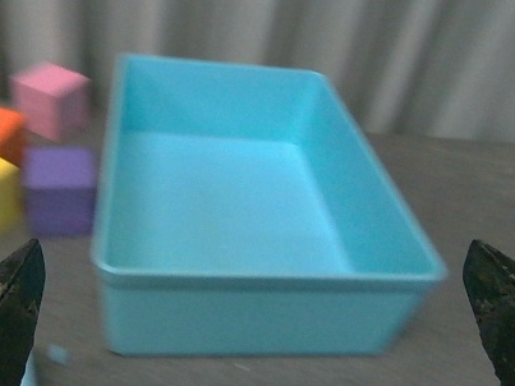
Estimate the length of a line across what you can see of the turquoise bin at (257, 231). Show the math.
True size ~ 24.3 cm
Opposite edges: (97, 205), (405, 205)
Size in pixels = 405 - 97 = 308 px
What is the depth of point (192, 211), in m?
0.52
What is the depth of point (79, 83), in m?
0.60
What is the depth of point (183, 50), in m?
0.70
